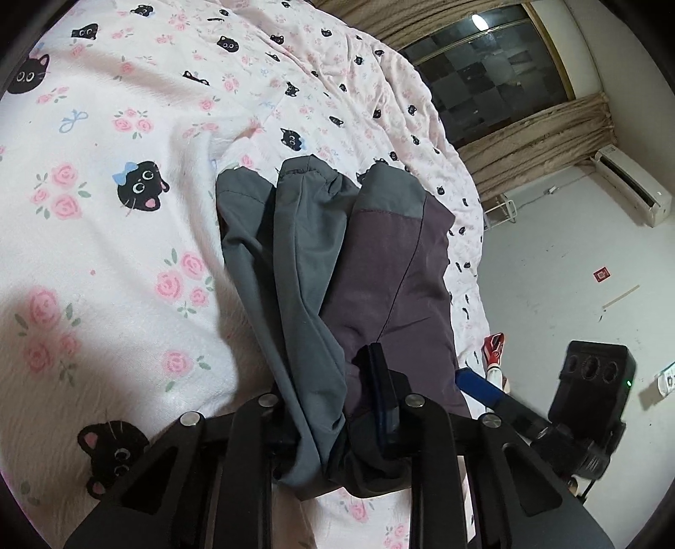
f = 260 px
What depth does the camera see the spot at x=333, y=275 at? about 11.6cm
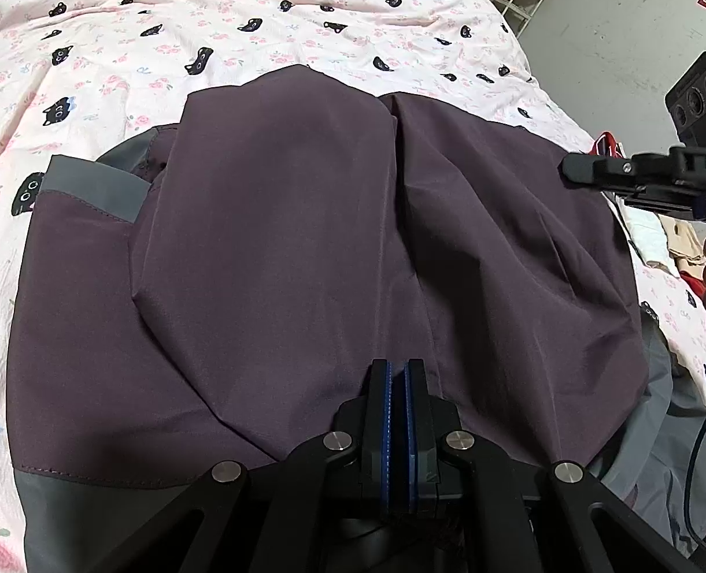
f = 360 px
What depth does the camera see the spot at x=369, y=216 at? about 13.0cm
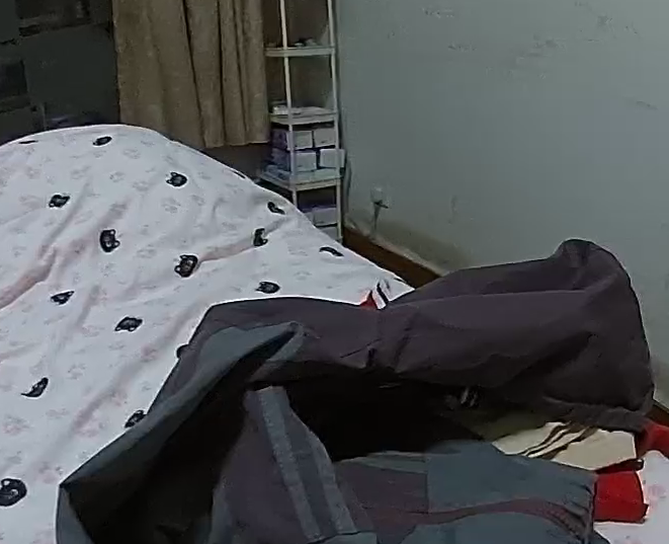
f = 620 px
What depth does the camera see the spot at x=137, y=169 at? about 88.1cm
